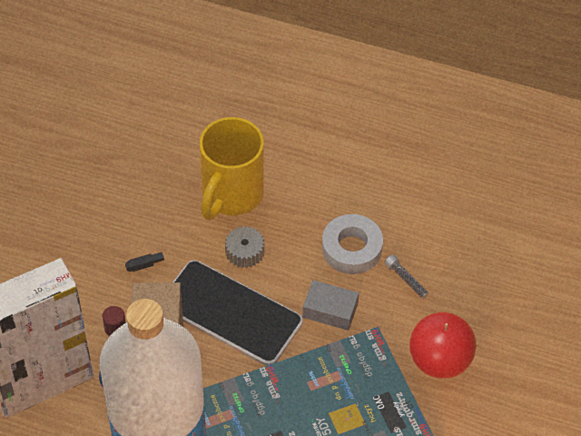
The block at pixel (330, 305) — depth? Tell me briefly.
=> Around 1.71 meters.
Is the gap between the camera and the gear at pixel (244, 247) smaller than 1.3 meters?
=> nope
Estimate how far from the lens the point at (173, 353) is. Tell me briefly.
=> Roughly 1.40 meters.
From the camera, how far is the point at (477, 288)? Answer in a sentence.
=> It's 1.75 meters away.
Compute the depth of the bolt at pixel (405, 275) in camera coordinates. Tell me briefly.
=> About 1.75 meters from the camera.
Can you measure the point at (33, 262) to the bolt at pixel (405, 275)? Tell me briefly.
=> 0.40 meters or so.
